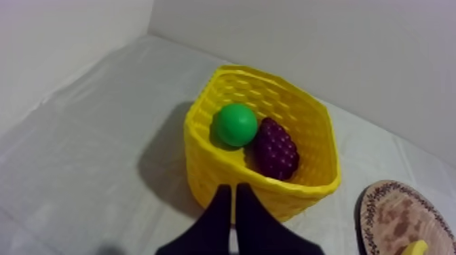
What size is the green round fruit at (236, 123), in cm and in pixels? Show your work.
Actual span ≈ 6.8 cm
Endpoints: (218, 142), (250, 110)
Span in the image = √((250 - 218)² + (142 - 110)²) = 45 px
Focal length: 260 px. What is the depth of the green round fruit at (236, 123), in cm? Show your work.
Depth = focal length · actual span / span in the image = 260 · 6.8 / 45 = 39.3 cm
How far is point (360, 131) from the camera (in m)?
0.568
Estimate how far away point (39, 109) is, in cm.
35.8
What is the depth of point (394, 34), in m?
0.513
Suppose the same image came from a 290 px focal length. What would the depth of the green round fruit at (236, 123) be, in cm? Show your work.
Depth = focal length · actual span / span in the image = 290 · 6.8 / 45 = 43.8 cm
